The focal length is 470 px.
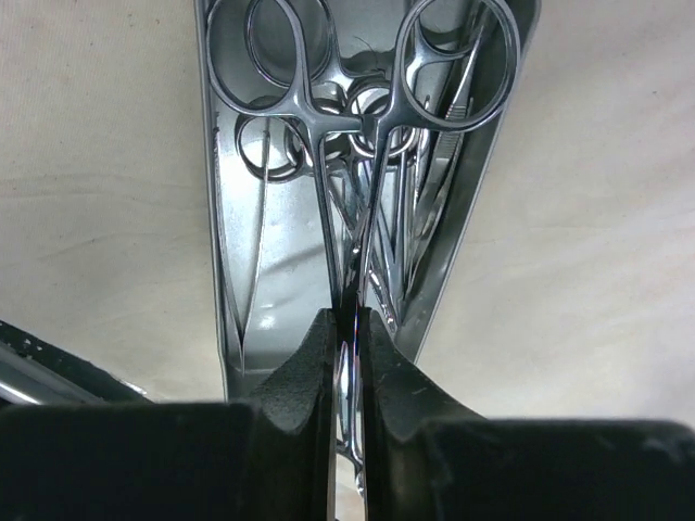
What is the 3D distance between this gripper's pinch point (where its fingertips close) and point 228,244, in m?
0.068

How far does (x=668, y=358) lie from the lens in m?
0.311

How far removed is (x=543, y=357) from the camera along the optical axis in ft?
0.929

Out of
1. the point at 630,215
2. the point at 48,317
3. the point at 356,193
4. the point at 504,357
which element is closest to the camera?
the point at 356,193

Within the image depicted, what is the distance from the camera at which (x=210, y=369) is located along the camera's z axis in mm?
238

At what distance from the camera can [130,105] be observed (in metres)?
0.147

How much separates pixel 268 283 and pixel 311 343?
0.313ft

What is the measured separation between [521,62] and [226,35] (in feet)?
0.311

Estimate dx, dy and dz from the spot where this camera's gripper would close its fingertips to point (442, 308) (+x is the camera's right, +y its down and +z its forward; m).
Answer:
(0.047, 0.005, 0.087)

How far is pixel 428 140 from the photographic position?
169mm

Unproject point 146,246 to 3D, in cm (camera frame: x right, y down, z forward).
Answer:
(-7.9, -0.5, 18.3)

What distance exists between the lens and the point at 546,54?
0.519ft

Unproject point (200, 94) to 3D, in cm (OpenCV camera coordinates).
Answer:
(-4.7, -5.3, 14.8)

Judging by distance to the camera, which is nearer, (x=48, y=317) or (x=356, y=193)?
(x=356, y=193)

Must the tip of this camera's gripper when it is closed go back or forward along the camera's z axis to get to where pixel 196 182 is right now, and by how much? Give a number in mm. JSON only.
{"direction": "forward", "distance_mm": 19}

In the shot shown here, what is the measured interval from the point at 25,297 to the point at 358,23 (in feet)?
0.526

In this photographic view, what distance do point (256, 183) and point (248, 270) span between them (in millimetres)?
42

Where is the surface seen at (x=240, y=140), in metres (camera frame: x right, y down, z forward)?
(-0.037, -0.041, 0.161)

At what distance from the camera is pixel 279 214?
18.4 centimetres

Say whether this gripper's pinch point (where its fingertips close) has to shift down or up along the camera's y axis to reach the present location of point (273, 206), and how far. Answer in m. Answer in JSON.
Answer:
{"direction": "up", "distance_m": 0.040}

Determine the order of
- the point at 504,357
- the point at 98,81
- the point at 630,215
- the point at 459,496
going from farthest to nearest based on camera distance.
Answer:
the point at 504,357 → the point at 630,215 → the point at 98,81 → the point at 459,496

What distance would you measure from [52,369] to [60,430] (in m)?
0.264

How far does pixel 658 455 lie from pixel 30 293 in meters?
0.208

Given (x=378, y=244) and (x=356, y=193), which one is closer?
(x=356, y=193)

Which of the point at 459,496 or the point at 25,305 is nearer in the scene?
the point at 459,496

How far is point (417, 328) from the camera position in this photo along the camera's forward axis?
0.224 metres

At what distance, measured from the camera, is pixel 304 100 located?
0.412 ft
